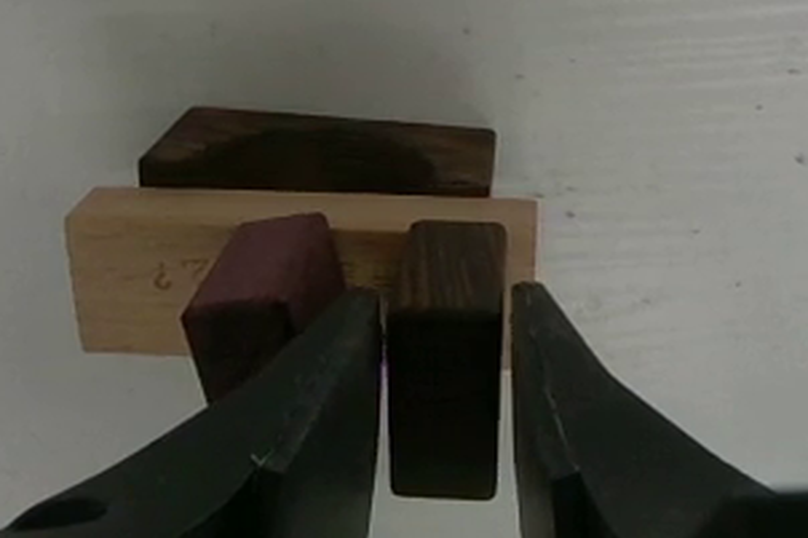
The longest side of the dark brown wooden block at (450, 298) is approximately 1.5 inches.
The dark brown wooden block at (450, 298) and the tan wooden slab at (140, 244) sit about 2.3 inches from each other.
